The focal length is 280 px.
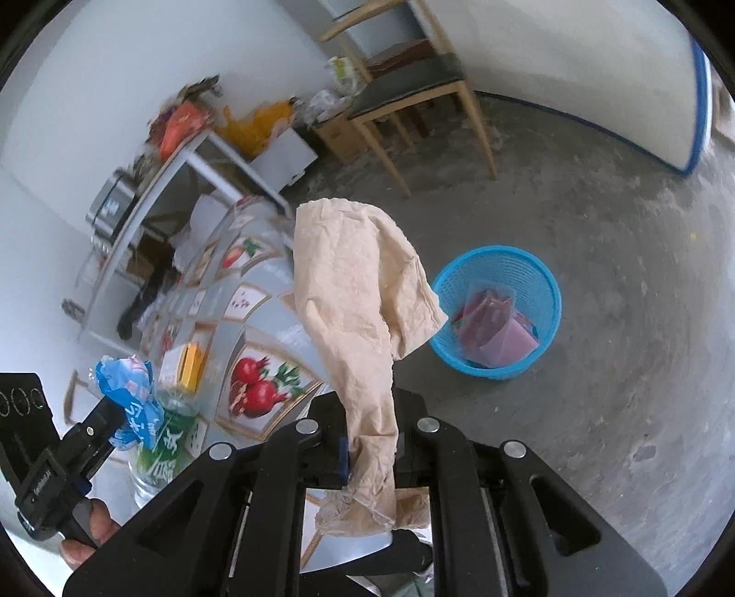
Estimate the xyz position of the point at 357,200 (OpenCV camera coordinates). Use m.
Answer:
(-0.029, -0.467, 1.227)

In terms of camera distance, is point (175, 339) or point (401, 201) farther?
point (401, 201)

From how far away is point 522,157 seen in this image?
826mm

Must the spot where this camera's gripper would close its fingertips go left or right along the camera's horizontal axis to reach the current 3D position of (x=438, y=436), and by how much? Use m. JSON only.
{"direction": "right", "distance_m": 0.019}

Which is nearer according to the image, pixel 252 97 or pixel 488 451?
pixel 488 451

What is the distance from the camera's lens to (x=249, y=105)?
1.587 metres

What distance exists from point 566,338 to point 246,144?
6.210ft

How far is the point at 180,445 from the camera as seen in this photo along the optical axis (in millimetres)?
296

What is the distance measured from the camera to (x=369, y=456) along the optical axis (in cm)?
7.1

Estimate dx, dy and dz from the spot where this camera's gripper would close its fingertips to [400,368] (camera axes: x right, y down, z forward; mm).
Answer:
(97, 135, 604)

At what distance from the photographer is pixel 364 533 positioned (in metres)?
0.076

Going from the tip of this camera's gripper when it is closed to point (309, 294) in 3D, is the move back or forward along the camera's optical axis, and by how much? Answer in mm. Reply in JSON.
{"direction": "back", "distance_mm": 39}

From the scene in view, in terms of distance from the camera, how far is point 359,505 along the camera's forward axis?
0.072 metres

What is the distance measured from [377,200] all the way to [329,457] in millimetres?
1176

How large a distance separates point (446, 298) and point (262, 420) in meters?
0.426

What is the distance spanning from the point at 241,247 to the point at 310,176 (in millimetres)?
1375

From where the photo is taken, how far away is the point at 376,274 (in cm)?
9.8

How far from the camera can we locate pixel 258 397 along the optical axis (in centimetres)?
26.6

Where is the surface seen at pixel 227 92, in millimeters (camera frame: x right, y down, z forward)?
(-987, -1530, 1439)

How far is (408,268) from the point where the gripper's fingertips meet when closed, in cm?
5.8

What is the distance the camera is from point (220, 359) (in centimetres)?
33.6

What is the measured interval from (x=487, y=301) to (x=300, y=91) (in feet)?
6.829

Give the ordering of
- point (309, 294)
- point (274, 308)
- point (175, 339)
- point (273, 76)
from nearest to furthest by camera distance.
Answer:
point (309, 294)
point (274, 308)
point (175, 339)
point (273, 76)

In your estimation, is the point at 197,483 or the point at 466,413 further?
the point at 466,413

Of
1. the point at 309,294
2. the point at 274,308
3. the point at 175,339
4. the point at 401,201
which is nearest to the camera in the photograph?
the point at 309,294

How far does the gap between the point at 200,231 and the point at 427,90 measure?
135.4 centimetres

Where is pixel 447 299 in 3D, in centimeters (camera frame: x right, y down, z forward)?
(16.9, -0.8, 55.7)
